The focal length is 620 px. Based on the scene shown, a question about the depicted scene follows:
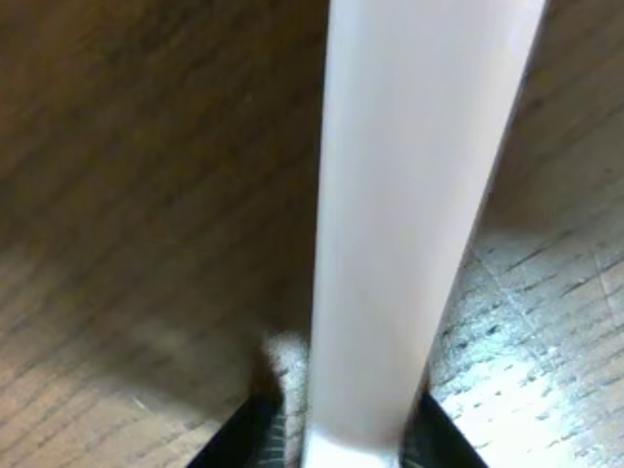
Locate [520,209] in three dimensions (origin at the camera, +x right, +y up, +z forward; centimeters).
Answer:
(2.7, 0.3, 7.8)

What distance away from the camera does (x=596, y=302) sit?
0.09m

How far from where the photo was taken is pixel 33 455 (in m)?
0.10

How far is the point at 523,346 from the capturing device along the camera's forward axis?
8.9 cm

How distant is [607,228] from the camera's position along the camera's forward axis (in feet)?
0.26

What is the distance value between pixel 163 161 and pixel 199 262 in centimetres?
1.5

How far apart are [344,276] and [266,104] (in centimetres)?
2.4

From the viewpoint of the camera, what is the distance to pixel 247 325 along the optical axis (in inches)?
3.51

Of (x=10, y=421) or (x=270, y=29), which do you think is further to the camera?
(x=10, y=421)

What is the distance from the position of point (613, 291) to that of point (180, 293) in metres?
0.06

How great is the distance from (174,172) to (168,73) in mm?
13

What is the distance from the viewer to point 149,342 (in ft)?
0.30

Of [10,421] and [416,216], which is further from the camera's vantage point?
[10,421]

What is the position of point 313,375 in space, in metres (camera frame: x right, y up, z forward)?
(0.000, -0.021, 0.092)

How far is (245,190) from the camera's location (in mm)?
79

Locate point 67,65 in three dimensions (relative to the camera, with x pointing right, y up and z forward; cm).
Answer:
(-2.8, 2.0, 7.3)

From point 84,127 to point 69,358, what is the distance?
37 millimetres

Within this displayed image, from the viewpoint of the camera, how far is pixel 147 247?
0.08 metres

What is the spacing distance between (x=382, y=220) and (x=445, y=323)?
0.79 inches

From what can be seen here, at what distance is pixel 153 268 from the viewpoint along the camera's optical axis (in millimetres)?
85

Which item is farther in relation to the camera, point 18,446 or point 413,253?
point 18,446
